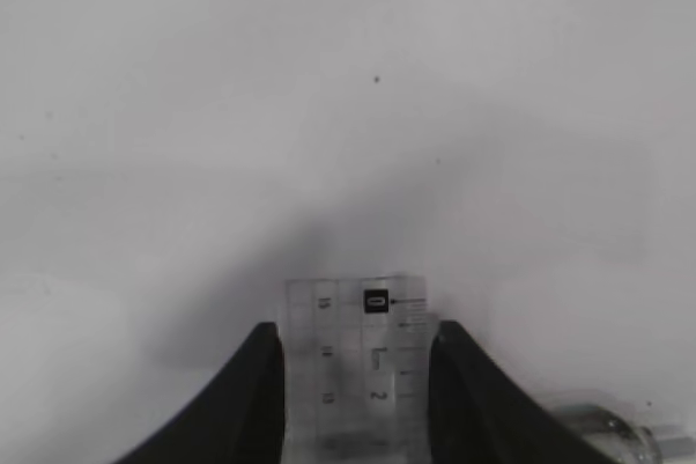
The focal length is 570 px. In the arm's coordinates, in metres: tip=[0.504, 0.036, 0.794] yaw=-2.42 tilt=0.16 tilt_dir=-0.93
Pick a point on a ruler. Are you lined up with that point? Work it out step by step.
Ruler: pixel (358, 392)
Going straight down, the gripper lands at: (354, 335)
Gap right in the image ≈ 0.001 m
Gap up in the image ≈ -0.012 m
Image right, in the arm's axes = (cos(yaw), sin(yaw)) = (cos(-2.42), sin(-2.42)) = (-0.751, -0.661)
Image up, in the arm's axes = (-sin(yaw), cos(yaw)) = (0.661, -0.751)
Move = gap right · image right + gap up · image up = 0.001 · (-0.751, -0.661) + (-0.012) · (0.661, -0.751) = (-0.009, 0.008) m
New position = tip + move = (0.504, 0.036) + (-0.009, 0.008) = (0.495, 0.044) m
Length of the move = √((-0.009)² + 0.008²) = 0.012 m
Lined up (within 0.02 m)? 0.012 < 0.02, so yes
